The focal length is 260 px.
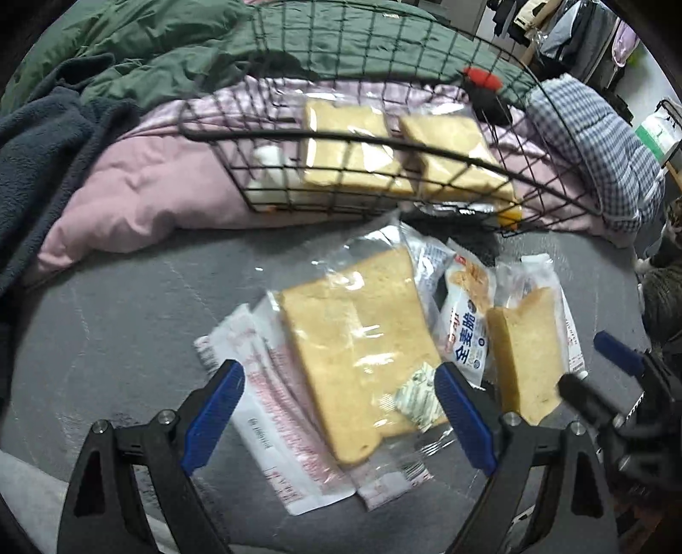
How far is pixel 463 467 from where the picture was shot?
0.492 feet

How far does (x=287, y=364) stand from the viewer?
0.172 metres

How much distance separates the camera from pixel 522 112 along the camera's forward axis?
0.795 ft

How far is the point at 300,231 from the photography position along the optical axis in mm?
206

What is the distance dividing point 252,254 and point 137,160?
7.09 inches

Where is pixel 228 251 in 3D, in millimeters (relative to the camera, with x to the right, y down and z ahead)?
(-87, -25, 189)

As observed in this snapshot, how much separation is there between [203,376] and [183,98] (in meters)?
0.319

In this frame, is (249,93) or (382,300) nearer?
(382,300)

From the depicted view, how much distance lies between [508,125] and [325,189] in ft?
0.922

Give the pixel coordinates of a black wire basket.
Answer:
[341, 141]

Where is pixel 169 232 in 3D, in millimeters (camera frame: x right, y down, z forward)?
(-146, -44, 186)

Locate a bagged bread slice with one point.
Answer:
[358,341]

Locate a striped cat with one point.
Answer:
(665, 290)

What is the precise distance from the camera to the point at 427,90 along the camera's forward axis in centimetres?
25.5

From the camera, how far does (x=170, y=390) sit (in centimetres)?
14.3

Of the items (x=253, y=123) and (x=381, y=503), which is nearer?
(x=381, y=503)

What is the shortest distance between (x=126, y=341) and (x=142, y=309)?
3.0 centimetres

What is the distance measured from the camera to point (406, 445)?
14.8cm

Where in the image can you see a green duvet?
[171,47]

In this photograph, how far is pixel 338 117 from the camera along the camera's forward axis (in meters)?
0.180

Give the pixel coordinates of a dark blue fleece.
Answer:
(39, 145)
